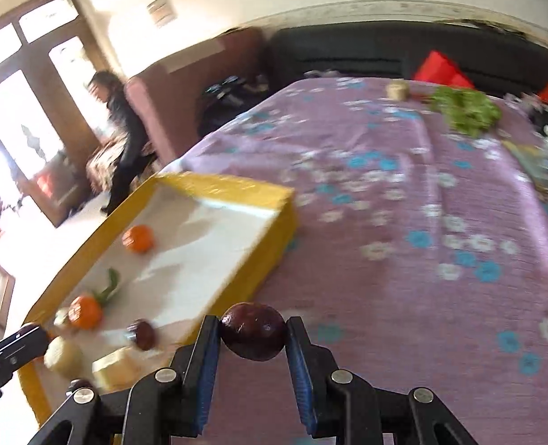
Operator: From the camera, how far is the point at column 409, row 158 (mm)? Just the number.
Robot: 308
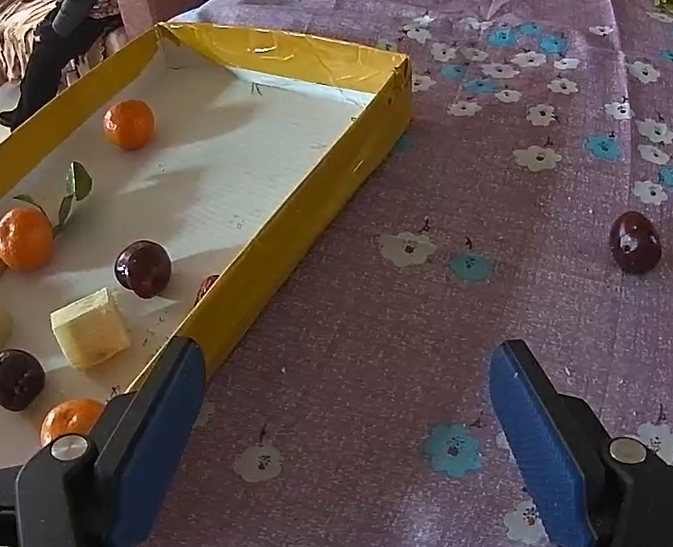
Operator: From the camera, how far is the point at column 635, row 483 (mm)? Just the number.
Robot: 67
